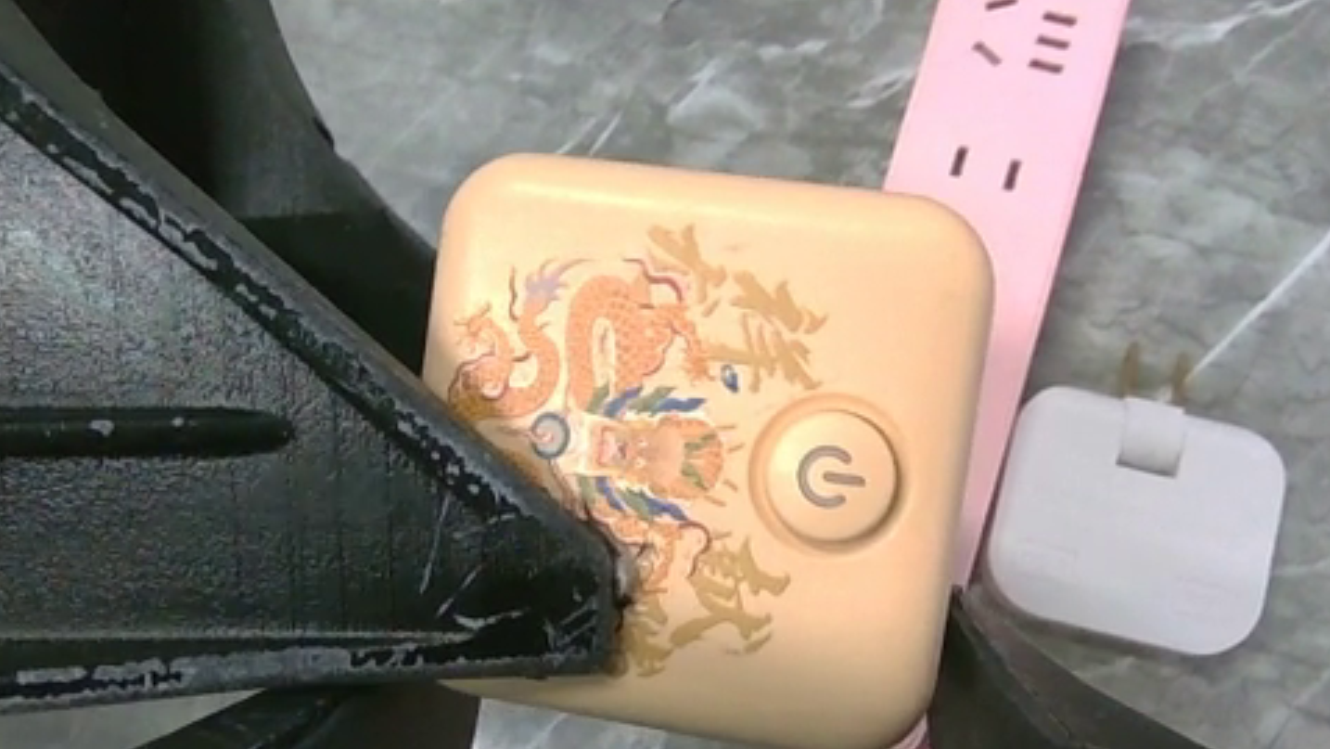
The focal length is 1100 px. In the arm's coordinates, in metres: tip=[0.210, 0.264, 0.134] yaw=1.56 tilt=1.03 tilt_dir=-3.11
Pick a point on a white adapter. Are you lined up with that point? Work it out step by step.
White adapter: pixel (1139, 516)
Going straight down, the gripper lands at: (696, 618)
Gap right in the picture ~ 0.090 m
Gap up in the picture ~ 0.026 m
Picture right, in the arm's axes = (cos(yaw), sin(yaw)) = (cos(1.56), sin(1.56)) = (0.011, 1.000)
Picture up, in the arm's axes = (-sin(yaw), cos(yaw)) = (-1.000, 0.011)
Move = gap right * picture right + gap up * picture up = 0.090 * (0.011, 1.000) + 0.026 * (-1.000, 0.011) = (-0.025, 0.090) m
New position = tip + move = (0.210, 0.264) + (-0.025, 0.090) = (0.185, 0.354) m
Length of the move = sqrt((-0.025)**2 + 0.090**2) = 0.093 m
Lined up (within 0.02 m)? 0.093 >= 0.02, so no
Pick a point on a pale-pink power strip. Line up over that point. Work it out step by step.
Pale-pink power strip: pixel (1033, 1)
Going straight down, the gripper lands at: (696, 618)
Gap right in the picture ~ 0.068 m
Gap up in the picture ~ 0.150 m
Picture right, in the arm's axes = (cos(yaw), sin(yaw)) = (cos(1.56), sin(1.56)) = (0.011, 1.000)
Picture up, in the arm's axes = (-sin(yaw), cos(yaw)) = (-1.000, 0.011)
Move = gap right * picture right + gap up * picture up = 0.068 * (0.011, 1.000) + 0.150 * (-1.000, 0.011) = (-0.149, 0.070) m
New position = tip + move = (0.210, 0.264) + (-0.149, 0.070) = (0.061, 0.334) m
Length of the move = sqrt((-0.149)**2 + 0.070**2) = 0.165 m
Lined up already (within 0.02 m)? 0.165 >= 0.02, so no
